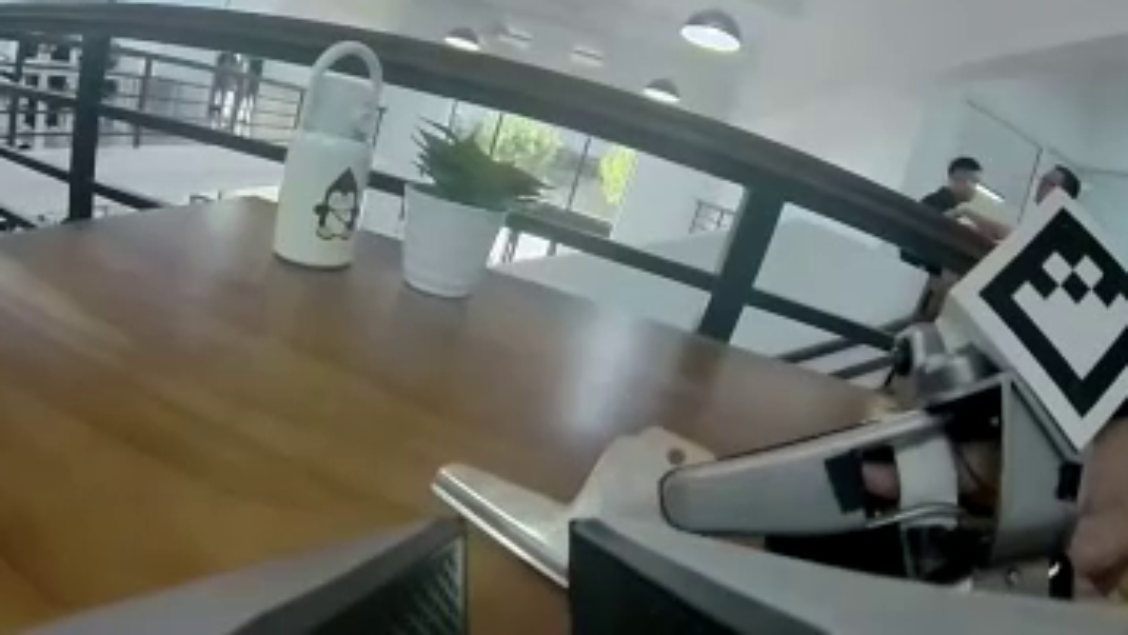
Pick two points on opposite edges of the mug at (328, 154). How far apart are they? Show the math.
Physical span ≈ 7.9 cm
Opposite edges: (287, 146), (371, 163)
Span in pixels = √((371 − 287)² + (163 − 146)²) = 86 px
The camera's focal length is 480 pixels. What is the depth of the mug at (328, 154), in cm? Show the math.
Distance = focal length × physical span / span in pixels = 480 × 7.9 / 86 = 44.1 cm
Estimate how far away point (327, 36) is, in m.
0.686
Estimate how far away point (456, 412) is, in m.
0.285
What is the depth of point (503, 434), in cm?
27.5
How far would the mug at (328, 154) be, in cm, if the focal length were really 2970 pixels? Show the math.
Distance = focal length × physical span / span in pixels = 2970 × 7.9 / 86 = 272.8 cm
